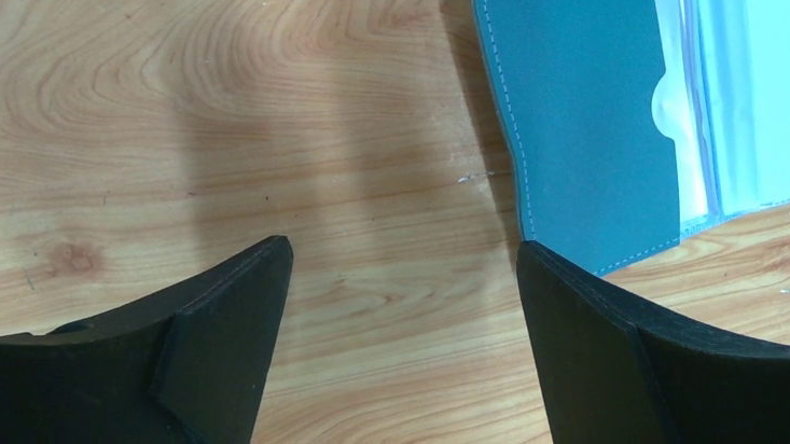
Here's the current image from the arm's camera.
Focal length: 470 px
> How far apart are the fingertips and the card holder at 665,42? Roughly is fine.
about 11 cm
